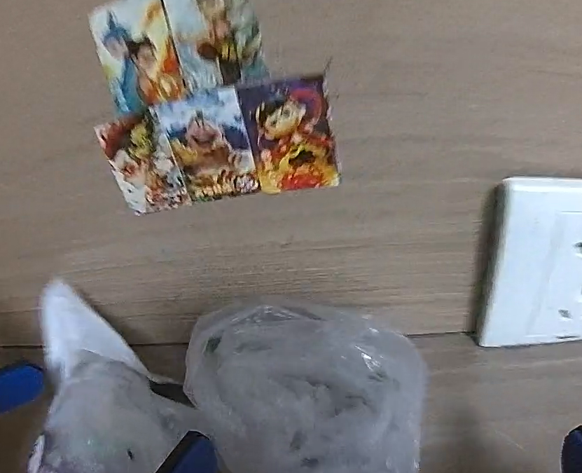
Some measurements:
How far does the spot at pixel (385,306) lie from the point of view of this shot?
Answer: about 7.0 inches
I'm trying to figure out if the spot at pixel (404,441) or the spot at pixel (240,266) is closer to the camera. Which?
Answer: the spot at pixel (404,441)
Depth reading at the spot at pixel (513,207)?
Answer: about 5.1 inches
